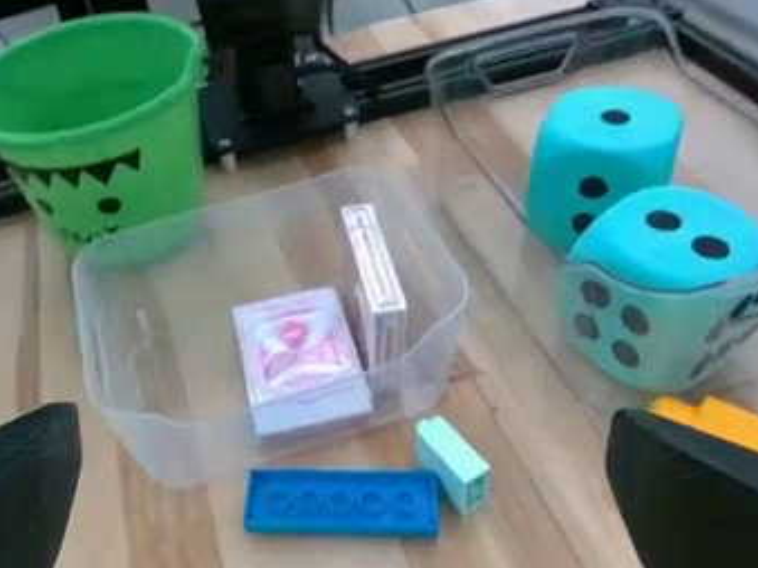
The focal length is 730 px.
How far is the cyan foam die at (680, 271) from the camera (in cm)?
37.5
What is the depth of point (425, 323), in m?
0.406
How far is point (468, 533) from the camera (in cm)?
36.2
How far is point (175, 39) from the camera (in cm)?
50.9
